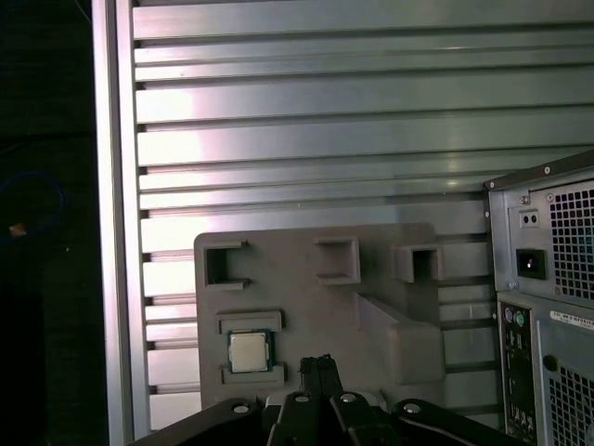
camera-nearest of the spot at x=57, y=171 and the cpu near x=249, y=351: cpu near x=249, y=351
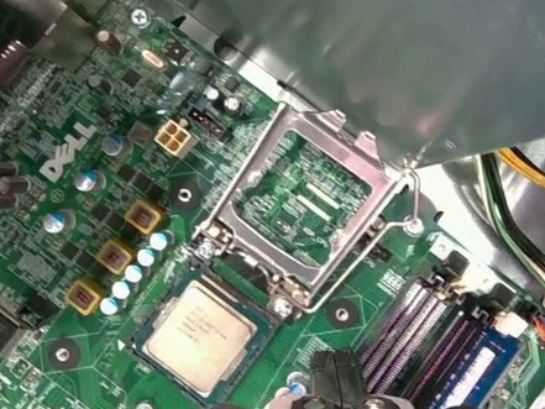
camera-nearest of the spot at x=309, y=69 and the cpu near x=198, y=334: spot at x=309, y=69
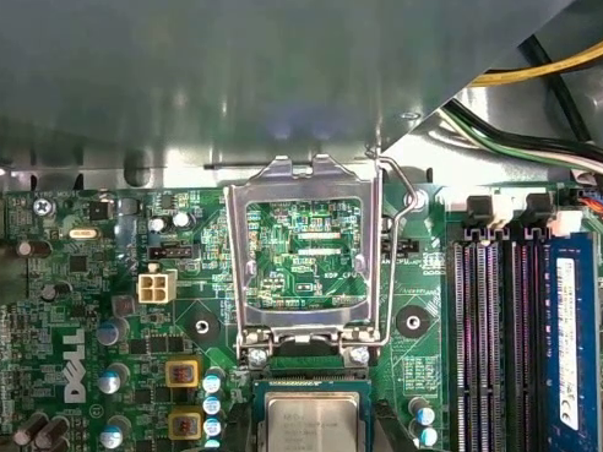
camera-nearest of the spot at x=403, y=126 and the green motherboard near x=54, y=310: spot at x=403, y=126
